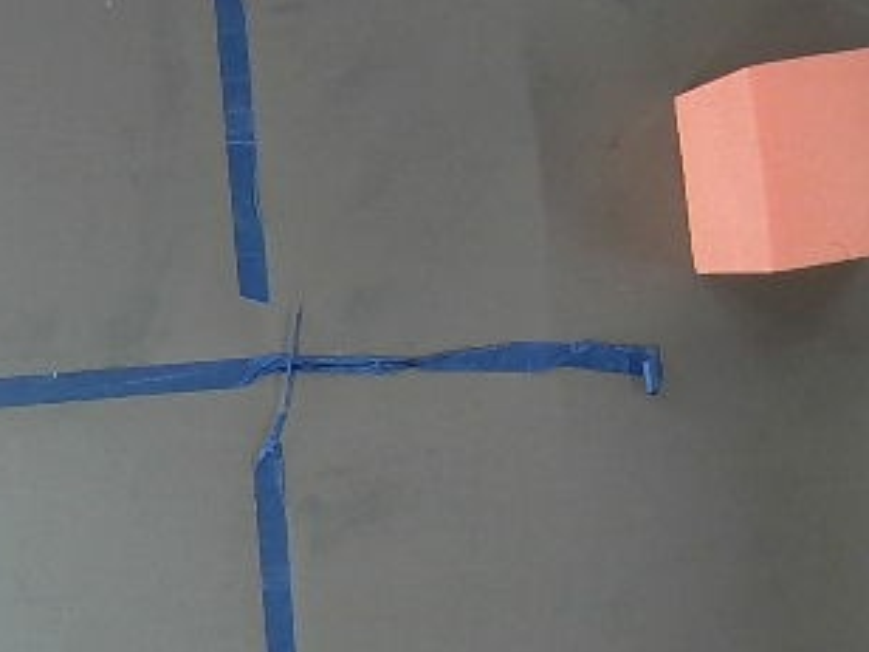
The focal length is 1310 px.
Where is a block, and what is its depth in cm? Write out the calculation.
Position in the image: (819, 156)
Opposite edges: (807, 56), (837, 260)
Size in pixels = sqrt((837 - 807)**2 + (260 - 56)**2) = 206 px
Real size ~ 6.0 cm
Distance from the camera = focal length * real size / size in pixels = 1310 * 6.0 / 206 = 38.2 cm
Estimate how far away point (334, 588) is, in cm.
44.8
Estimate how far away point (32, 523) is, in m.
0.446
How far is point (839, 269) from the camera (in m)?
0.441
